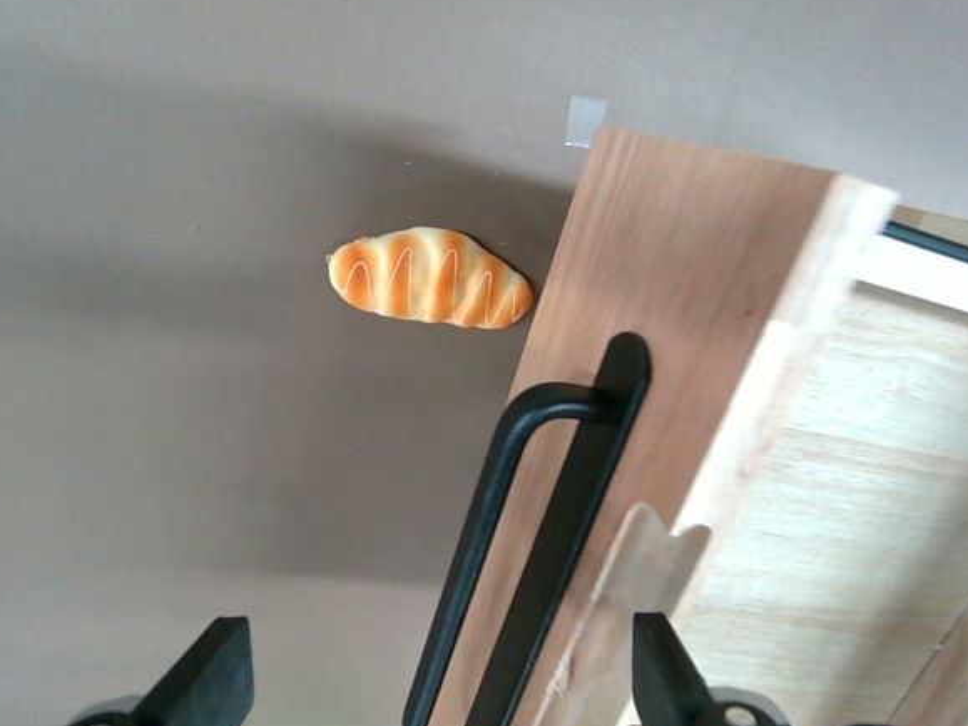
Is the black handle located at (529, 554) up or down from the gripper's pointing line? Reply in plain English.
To aim directly at the black handle located at (529, 554), the end effector must shift, in its own frame, down.

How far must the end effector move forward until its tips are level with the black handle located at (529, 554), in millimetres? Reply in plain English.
The approach-axis offset between the TCP and the black handle located at (529, 554) is 79 mm.

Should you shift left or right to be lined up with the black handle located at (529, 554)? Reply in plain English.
The side of the gripper that the black handle located at (529, 554) is on is the right.

